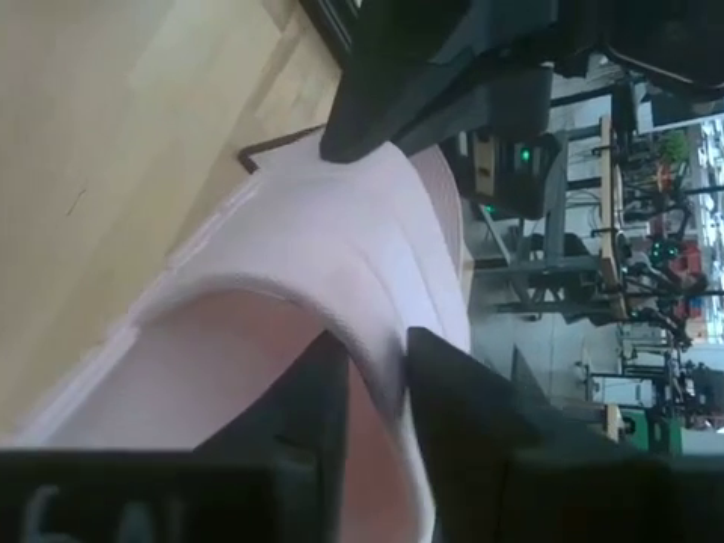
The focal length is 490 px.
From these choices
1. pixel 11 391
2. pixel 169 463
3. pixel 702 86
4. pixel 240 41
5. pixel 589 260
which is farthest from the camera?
pixel 589 260

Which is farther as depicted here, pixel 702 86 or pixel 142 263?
pixel 142 263

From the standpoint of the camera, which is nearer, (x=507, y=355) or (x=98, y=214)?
(x=98, y=214)

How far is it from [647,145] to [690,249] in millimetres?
832

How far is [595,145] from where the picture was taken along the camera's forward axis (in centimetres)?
386.3

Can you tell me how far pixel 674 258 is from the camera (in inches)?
144.18

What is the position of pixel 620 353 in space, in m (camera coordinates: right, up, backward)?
(2.003, -0.641, -3.994)

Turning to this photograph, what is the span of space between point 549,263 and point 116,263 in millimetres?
3527

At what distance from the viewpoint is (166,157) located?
0.357 meters

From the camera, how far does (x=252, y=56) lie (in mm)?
443

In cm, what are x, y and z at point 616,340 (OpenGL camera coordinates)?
(199.9, -54.4, -405.5)

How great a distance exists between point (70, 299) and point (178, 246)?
9.2 centimetres

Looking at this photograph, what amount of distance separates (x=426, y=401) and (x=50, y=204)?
28.7cm

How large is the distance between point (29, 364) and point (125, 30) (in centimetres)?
23.4

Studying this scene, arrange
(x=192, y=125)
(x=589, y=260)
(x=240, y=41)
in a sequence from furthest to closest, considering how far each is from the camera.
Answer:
1. (x=589, y=260)
2. (x=240, y=41)
3. (x=192, y=125)

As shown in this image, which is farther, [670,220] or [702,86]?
[670,220]

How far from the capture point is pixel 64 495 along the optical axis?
35mm

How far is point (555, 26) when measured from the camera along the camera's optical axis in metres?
0.177

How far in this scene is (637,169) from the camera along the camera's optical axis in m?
3.847

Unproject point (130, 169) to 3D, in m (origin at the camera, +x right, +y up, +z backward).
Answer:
(-0.162, 0.071, -0.330)

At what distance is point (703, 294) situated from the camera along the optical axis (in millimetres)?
3618

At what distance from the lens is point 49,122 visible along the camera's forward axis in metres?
0.283

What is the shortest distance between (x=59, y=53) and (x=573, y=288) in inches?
147.39
